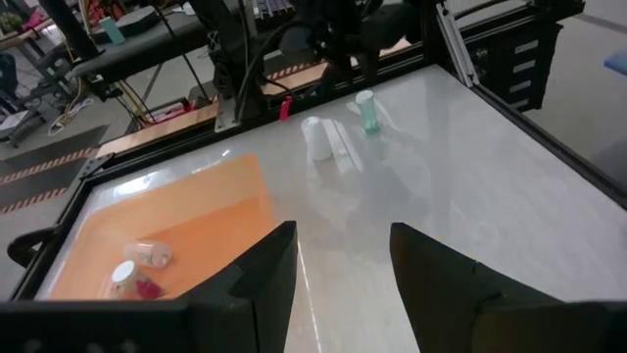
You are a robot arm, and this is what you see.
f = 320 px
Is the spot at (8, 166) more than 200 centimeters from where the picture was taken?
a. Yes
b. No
a
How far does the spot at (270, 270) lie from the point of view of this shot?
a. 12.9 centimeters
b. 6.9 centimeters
b
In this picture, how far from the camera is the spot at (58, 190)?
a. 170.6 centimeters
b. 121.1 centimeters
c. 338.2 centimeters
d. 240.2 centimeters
d
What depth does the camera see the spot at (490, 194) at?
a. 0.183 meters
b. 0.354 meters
b
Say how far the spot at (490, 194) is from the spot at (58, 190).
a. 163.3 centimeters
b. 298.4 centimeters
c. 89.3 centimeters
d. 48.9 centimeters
b
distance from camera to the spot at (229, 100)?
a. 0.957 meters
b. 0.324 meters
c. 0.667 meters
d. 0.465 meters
c
